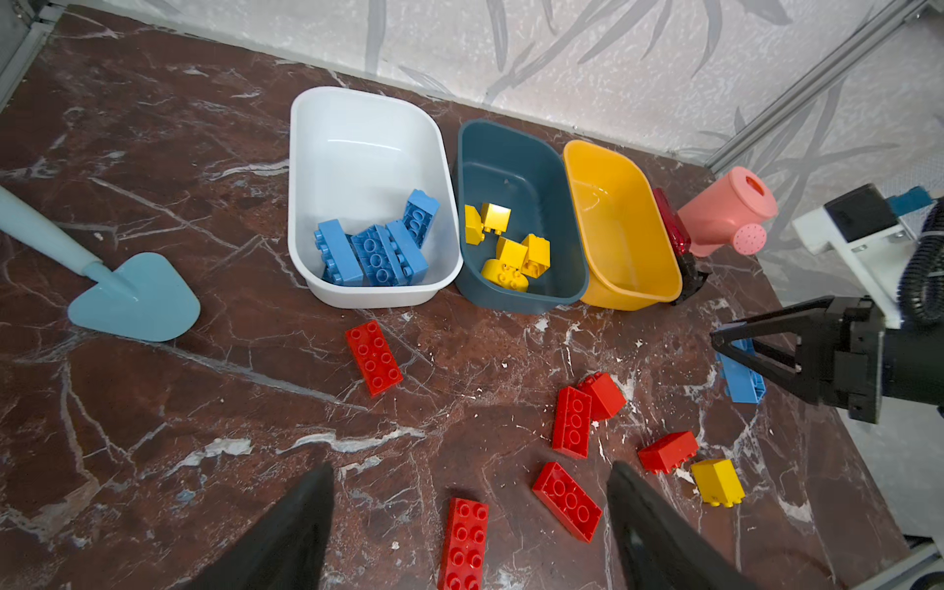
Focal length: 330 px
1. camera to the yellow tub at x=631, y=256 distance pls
20.8 inches
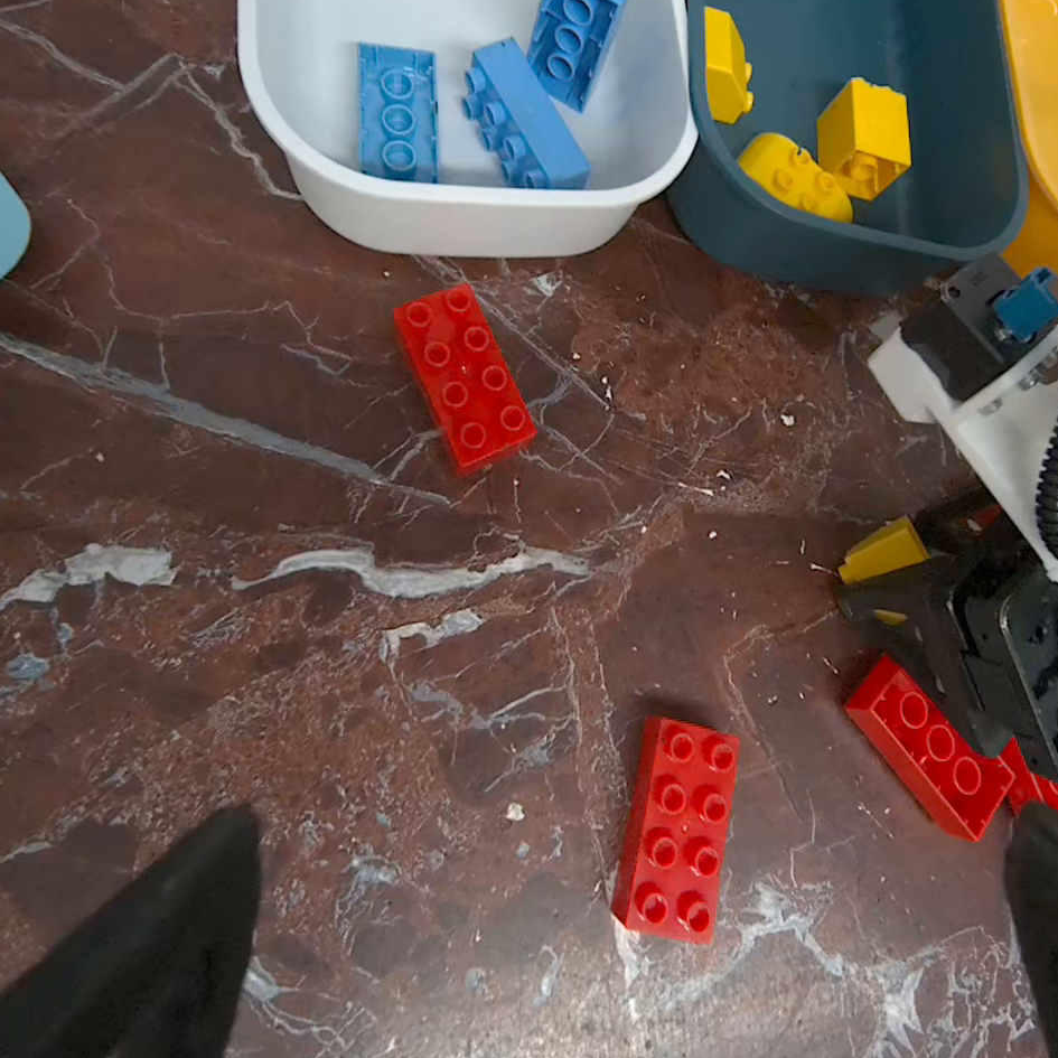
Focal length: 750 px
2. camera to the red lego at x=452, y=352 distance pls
11.3 inches
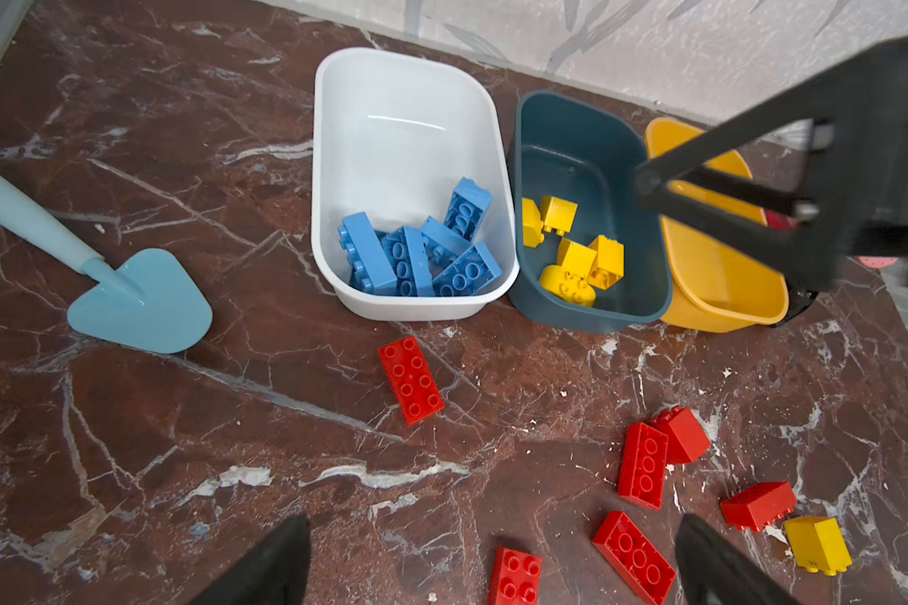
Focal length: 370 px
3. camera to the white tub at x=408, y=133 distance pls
15.8 inches
